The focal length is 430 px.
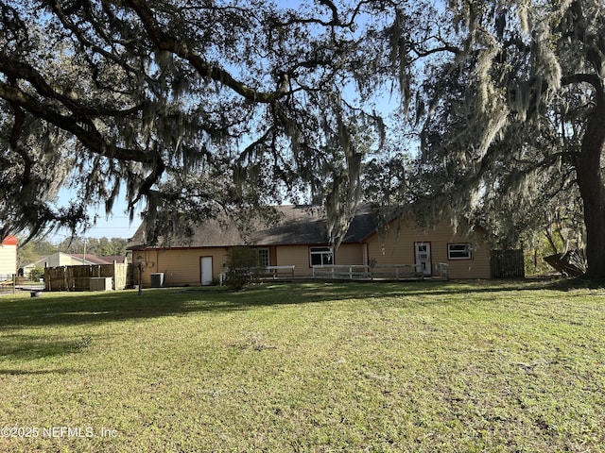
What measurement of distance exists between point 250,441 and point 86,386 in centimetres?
244

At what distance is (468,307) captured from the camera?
389 inches

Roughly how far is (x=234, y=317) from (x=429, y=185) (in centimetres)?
819

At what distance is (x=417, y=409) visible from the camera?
3.90m

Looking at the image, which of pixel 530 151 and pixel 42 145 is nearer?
pixel 42 145

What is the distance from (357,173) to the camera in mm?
9414

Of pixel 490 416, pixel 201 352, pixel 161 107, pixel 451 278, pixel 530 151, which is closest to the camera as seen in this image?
pixel 490 416

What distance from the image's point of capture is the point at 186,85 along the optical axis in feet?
27.4

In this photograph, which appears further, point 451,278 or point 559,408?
point 451,278

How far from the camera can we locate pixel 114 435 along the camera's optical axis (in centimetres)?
351

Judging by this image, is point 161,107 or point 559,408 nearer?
point 559,408

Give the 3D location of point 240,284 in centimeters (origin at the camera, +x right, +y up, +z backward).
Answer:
(-240, -226, -1661)

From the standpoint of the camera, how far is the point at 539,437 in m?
3.32

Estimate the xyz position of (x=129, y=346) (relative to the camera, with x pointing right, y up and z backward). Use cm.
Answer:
(-274, -190, -675)

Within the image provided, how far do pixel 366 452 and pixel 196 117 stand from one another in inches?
304

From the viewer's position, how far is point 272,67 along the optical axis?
9086mm

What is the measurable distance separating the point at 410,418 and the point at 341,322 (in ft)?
15.7

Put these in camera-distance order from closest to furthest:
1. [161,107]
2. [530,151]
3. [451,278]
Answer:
1. [161,107]
2. [530,151]
3. [451,278]

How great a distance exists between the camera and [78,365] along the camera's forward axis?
18.6 ft

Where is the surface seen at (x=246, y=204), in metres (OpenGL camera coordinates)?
(-1.65, 0.65, -12.55)

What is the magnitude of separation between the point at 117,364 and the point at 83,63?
273 inches

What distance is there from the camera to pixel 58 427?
367 centimetres

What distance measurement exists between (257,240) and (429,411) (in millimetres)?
19978
